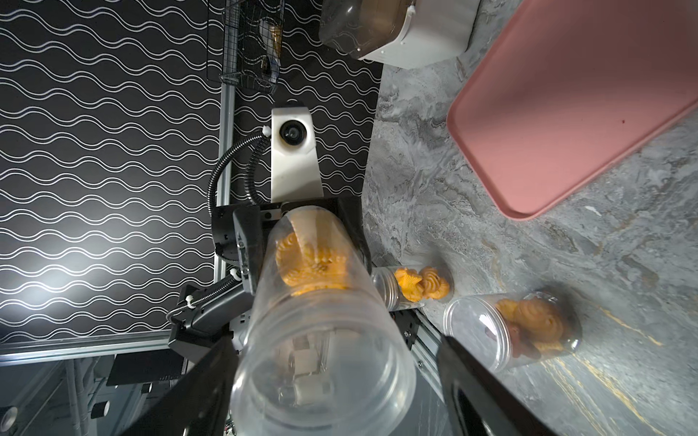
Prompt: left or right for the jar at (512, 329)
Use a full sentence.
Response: To grasp the jar at (512, 329), the jaws have to slide right.

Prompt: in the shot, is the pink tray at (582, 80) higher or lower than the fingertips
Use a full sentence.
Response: In the shot, the pink tray at (582, 80) appears higher than the fingertips.

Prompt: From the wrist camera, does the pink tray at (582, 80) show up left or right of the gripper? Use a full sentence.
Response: The side of the gripper that the pink tray at (582, 80) is on is the right.

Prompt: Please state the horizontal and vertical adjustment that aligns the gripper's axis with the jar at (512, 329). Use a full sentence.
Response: In the gripper's own frame, pointing the fingers straight at the jar at (512, 329) calls for a shift of 16.7 cm right and 11.1 cm down.

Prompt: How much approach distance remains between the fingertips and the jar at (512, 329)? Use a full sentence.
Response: The fingertips would draw even with the jar at (512, 329) after a forward move of 10.3 cm.

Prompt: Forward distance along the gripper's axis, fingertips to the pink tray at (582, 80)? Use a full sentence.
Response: For the fingertips to be even with the pink tray at (582, 80), the arm must advance 22.6 cm.

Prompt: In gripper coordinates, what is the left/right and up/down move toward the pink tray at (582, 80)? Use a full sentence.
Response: To center the pink tray at (582, 80) on the tool axis, the gripper moves 25.4 cm right and 9.0 cm up.

